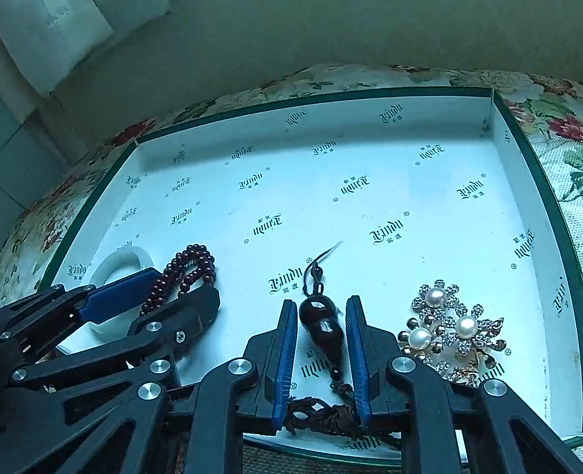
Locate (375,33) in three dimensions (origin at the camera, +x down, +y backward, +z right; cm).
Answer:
(-27.8, -33.2, 10.8)

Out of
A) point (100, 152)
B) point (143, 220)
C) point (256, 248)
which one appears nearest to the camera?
point (256, 248)

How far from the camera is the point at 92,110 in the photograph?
51.5 centimetres

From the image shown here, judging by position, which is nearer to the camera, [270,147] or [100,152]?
[270,147]

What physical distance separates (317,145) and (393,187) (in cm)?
7.5

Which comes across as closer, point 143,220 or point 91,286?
point 91,286

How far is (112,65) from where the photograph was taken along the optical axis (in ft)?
1.388

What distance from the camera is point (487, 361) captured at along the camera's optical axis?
0.092 metres

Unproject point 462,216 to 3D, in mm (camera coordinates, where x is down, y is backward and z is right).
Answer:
(-11, -145, 93)

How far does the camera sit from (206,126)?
0.245 m

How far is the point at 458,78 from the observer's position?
0.266 meters

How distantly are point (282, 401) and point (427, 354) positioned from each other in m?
0.065

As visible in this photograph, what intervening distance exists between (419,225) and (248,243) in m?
0.099

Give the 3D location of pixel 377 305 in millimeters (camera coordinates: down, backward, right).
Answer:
(32, -133, 39)

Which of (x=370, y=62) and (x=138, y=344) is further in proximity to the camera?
(x=370, y=62)

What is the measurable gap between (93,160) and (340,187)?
496 millimetres

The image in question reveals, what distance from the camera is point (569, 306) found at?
7.7cm

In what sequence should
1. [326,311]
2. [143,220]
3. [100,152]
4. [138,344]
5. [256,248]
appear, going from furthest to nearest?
[100,152] → [143,220] → [256,248] → [326,311] → [138,344]

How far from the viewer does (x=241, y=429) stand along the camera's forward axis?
0.066m

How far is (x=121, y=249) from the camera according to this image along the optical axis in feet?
0.683

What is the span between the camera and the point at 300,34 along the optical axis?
35.5cm

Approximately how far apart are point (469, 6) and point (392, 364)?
0.437 m

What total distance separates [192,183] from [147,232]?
56mm
